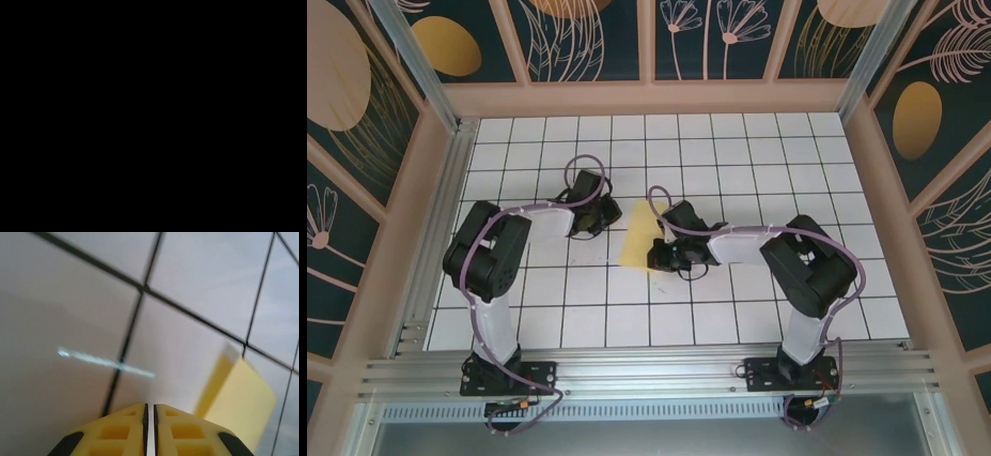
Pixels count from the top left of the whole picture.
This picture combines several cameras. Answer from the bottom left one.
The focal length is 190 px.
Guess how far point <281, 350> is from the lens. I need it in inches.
~7.1in
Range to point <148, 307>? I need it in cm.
~9.5cm
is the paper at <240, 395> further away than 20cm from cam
no
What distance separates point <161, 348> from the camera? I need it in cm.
~10.1cm
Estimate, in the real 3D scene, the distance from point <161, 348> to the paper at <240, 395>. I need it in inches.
~3.6in
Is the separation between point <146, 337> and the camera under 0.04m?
no
